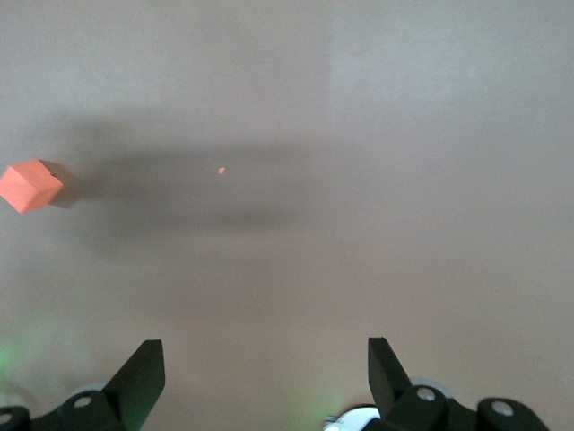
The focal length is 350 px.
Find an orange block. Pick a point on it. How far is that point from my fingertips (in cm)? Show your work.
Where the fingertips would meet: at (266, 343), depth ≈ 16.4 cm
Orange block: at (29, 186), depth ≈ 58.0 cm
Ahead = object depth - fingertip depth = 58.0 - 16.4 = 41.6 cm
Right of the fingertips ≈ -42.8 cm
Down from the fingertips ≈ -11.1 cm
Total distance = √(ahead² + right² + down²) = √(41.6² + (-42.8)² + (-11.1)²) = 60.7 cm
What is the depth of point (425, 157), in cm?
52.6
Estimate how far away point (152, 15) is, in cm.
52.1
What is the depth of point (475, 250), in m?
0.559
